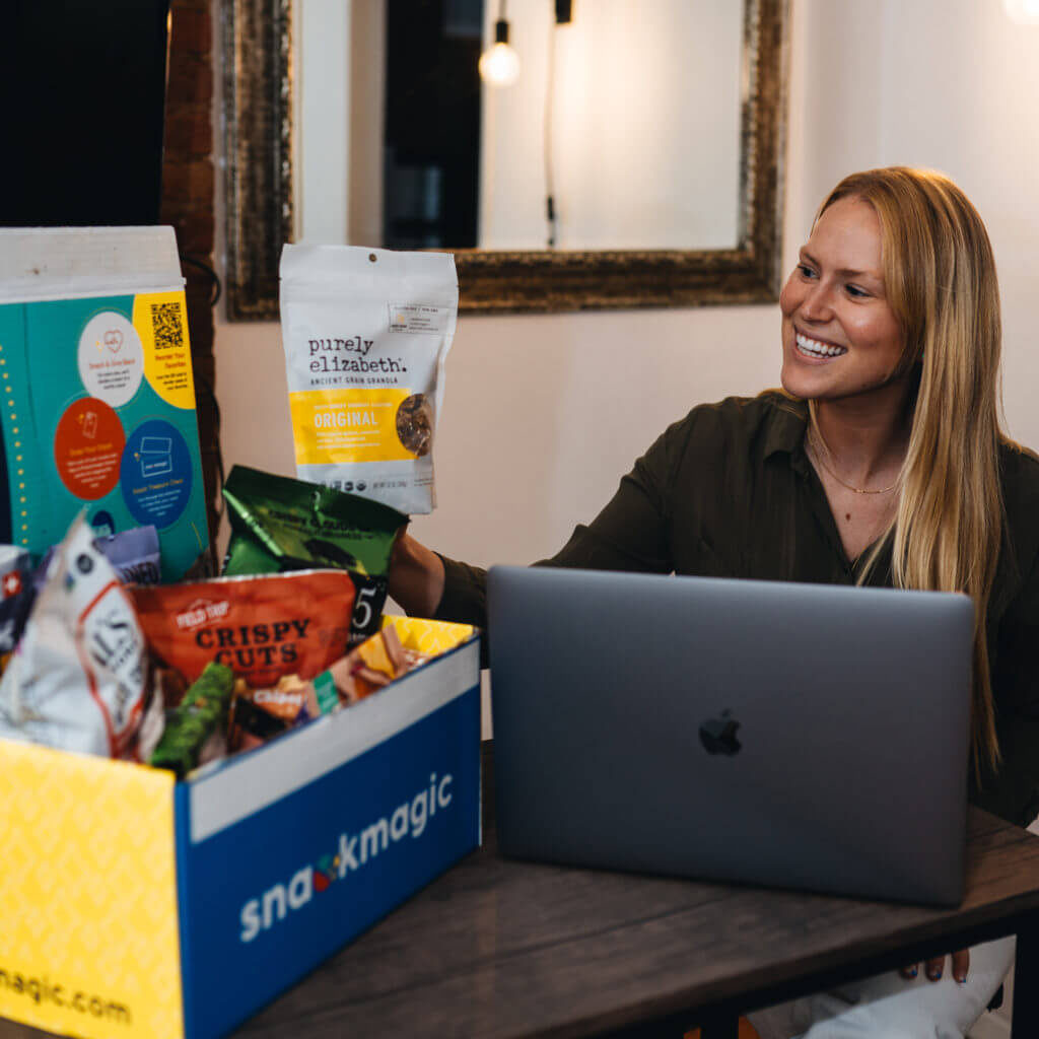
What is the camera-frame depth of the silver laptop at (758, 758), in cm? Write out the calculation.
Opposite edges: (492, 721), (966, 752)
Real size parallel to the image plane ≈ 31.8 cm
Apparent size = √((966 - 492)² + (752 - 721)²) = 475 px
Focal length ≈ 1160 px
Distance = focal length × real size / apparent size = 1160 × 31.8 / 475 = 77.7 cm
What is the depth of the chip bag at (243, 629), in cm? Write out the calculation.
Opposite edges: (137, 619), (354, 601)
Real size parallel to the image plane ≈ 14.3 cm
Apparent size = √((354 - 137)² + (619 - 601)²) = 218 px
Distance = focal length × real size / apparent size = 1160 × 14.3 / 218 = 76.1 cm
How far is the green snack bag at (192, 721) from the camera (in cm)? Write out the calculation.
Opposite edges: (229, 669), (155, 768)
Real size parallel to the image plane ≈ 7.1 cm
Apparent size = √((229 - 155)² + (768 - 669)²) = 124 px
Distance = focal length × real size / apparent size = 1160 × 7.1 / 124 = 66.4 cm
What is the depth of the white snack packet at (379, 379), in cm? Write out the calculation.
Opposite edges: (379, 248), (379, 503)
Real size parallel to the image plane ≈ 20.2 cm
Apparent size = 503 - 248 = 255 px
Distance = focal length × real size / apparent size = 1160 × 20.2 / 255 = 91.9 cm
